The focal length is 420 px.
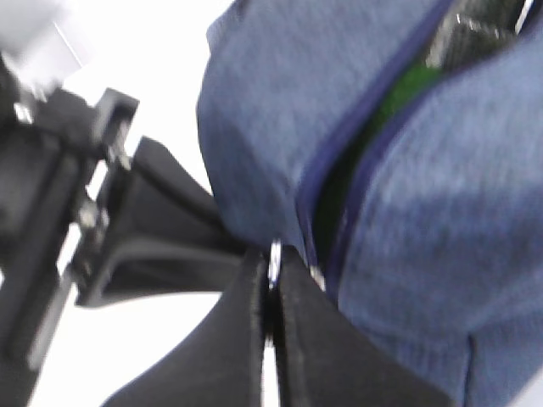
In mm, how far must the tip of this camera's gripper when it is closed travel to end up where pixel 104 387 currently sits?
214

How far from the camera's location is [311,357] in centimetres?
6.8

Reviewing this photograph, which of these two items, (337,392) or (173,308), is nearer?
(337,392)

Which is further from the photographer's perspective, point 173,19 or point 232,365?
point 173,19

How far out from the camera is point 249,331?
7.6cm

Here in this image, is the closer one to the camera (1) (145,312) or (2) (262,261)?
(2) (262,261)

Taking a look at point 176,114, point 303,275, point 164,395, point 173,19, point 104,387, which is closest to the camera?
point 164,395

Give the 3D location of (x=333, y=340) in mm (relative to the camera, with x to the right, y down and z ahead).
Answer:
(10, 27, 74)

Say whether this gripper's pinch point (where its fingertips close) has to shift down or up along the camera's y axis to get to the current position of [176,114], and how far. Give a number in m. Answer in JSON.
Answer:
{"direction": "up", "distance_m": 0.105}

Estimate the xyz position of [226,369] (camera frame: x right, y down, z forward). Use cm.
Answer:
(-0.7, 2.8, 6.4)

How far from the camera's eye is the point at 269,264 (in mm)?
103

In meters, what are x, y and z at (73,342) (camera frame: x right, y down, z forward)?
(-0.144, 0.112, 0.302)

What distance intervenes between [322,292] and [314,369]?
28 millimetres

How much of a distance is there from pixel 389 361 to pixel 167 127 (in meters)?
0.409

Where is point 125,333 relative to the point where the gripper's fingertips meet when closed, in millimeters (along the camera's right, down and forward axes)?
(-103, 77, 174)

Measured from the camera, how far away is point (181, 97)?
0.476 metres

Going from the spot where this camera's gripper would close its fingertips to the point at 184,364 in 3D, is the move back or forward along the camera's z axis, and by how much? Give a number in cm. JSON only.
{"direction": "back", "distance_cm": 5.5}

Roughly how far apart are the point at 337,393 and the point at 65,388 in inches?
11.31

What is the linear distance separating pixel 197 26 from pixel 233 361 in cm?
58.8

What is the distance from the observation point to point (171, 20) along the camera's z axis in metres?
0.627

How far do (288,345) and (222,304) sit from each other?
19 mm

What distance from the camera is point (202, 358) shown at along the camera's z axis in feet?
0.221

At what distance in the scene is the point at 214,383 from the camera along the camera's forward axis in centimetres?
6.0

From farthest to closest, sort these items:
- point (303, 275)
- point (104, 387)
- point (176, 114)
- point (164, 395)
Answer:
point (176, 114) → point (104, 387) → point (303, 275) → point (164, 395)

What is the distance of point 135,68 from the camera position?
1.836ft

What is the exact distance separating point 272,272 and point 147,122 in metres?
0.397

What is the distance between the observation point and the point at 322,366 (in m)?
0.065
